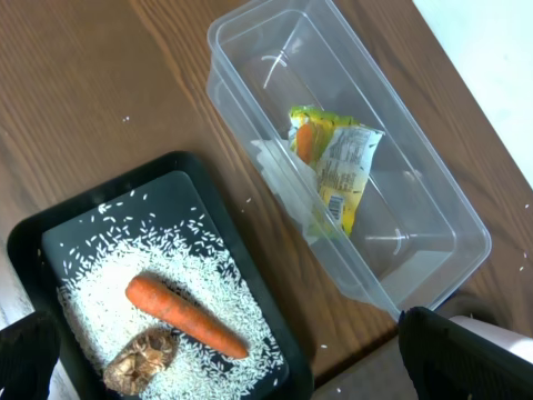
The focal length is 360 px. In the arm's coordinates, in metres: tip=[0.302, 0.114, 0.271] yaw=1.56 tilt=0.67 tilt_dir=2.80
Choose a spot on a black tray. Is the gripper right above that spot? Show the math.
Black tray: pixel (39, 277)
Spot straight below the gripper: (160, 279)
Offset right in the picture ≈ -0.112 m
Offset up in the picture ≈ 0.003 m
Picture right, in the arm's axes = (cos(yaw), sin(yaw)) = (cos(1.56), sin(1.56)) = (0.011, 1.000)
Picture up, in the arm's axes = (-sin(yaw), cos(yaw)) = (-1.000, 0.011)
Move = offset right × picture right + offset up × picture up = -0.112 × (0.011, 1.000) + 0.003 × (-1.000, 0.011) = (-0.004, -0.112) m
Target = tip + move = (0.302, 0.114) + (-0.004, -0.112) = (0.298, 0.002) m
Length of the move = √((-0.004)² + (-0.112)²) = 0.112 m
Lined up (within 0.02 m)? 0.112 ≥ 0.02, so no
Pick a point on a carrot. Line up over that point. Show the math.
Carrot: pixel (150, 295)
Spot straight below the gripper: (160, 279)
Offset right in the picture ≈ -0.010 m
Offset up in the picture ≈ -0.013 m
Picture right, in the arm's axes = (cos(yaw), sin(yaw)) = (cos(1.56), sin(1.56)) = (0.011, 1.000)
Picture up, in the arm's axes = (-sin(yaw), cos(yaw)) = (-1.000, 0.011)
Move = offset right × picture right + offset up × picture up = -0.010 × (0.011, 1.000) + (-0.013) × (-1.000, 0.011) = (0.013, -0.010) m
Target = tip + move = (0.302, 0.114) + (0.013, -0.010) = (0.315, 0.104) m
Length of the move = √(0.013² + (-0.010)²) = 0.016 m
Lined up to begin with (within 0.02 m)? 0.016 < 0.02, so yes
